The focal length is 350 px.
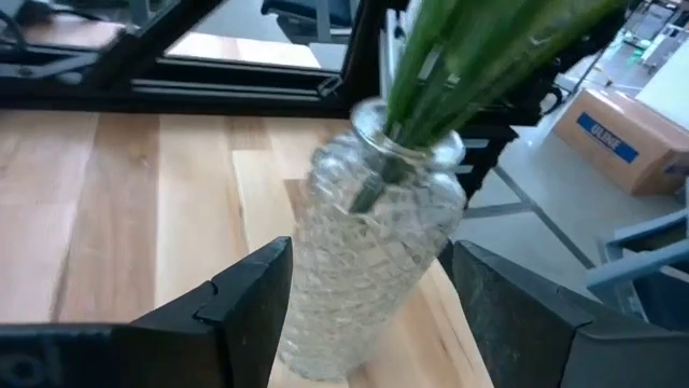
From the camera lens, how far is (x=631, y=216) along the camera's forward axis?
1983 mm

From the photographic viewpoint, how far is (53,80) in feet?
0.842

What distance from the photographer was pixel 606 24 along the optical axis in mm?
369

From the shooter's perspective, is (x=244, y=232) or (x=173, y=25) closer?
(x=244, y=232)

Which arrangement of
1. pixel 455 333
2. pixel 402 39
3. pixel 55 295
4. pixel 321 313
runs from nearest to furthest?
pixel 321 313 → pixel 55 295 → pixel 455 333 → pixel 402 39

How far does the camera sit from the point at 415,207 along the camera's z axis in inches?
4.19

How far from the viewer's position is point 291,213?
251 mm

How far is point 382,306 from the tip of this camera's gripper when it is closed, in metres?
0.035

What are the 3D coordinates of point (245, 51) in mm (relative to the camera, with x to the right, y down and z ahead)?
(-120, -173, 412)

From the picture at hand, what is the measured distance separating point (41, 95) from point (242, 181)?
0.165 meters

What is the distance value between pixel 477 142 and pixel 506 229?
1372 millimetres

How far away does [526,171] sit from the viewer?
6.793ft

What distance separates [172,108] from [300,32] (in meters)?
1.444

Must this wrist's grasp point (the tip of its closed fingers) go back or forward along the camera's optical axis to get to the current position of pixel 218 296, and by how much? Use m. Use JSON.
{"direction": "back", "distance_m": 0.040}

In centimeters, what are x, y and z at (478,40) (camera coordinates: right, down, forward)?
(2.9, -3.4, 7.5)

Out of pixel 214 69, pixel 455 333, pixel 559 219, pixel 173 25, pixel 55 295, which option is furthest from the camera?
pixel 559 219

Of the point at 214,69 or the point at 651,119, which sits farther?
the point at 651,119

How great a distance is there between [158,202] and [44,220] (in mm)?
59

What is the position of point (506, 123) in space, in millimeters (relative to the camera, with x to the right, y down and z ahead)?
(207, -95, 449)

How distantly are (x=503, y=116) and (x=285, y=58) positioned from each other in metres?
0.282

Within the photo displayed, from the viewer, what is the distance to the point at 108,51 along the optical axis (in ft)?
0.839

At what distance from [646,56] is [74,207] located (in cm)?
479.3

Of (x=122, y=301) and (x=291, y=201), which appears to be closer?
(x=122, y=301)

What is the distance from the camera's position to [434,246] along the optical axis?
117 millimetres

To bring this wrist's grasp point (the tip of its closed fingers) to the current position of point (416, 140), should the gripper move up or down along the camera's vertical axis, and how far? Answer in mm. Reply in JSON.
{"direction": "up", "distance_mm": 35}

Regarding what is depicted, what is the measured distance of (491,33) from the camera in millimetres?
73

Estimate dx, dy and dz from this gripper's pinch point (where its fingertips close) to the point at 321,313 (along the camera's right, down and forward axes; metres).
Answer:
(-0.020, 0.028, 0.031)
